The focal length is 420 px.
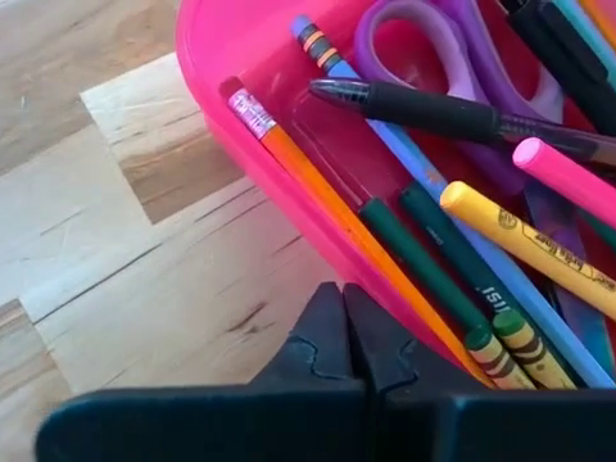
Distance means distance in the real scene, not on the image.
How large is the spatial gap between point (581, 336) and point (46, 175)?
0.156m

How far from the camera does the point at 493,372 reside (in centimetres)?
11.0

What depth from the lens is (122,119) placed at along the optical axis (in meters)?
0.121

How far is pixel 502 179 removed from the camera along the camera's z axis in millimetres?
125

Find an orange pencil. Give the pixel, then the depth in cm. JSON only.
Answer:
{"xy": [333, 211], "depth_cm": 10.9}

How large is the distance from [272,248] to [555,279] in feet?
0.258

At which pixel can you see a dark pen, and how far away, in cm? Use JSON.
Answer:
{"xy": [475, 122], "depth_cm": 11.2}

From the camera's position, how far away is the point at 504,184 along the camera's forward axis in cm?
12.5

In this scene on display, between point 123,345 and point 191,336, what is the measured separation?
18mm

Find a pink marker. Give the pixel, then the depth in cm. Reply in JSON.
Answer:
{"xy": [608, 204], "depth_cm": 10.6}

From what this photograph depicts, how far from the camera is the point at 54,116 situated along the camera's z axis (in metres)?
0.117

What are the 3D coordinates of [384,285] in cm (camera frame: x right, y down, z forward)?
(1.9, 1.4, 10.5)

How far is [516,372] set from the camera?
0.111m

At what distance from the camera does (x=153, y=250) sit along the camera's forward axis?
119 mm

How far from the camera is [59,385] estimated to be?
11.0cm

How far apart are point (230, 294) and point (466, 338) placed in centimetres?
6.6

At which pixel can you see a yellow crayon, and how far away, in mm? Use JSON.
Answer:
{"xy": [551, 257], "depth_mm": 107}

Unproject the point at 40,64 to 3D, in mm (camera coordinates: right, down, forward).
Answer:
(-76, -47, 118)
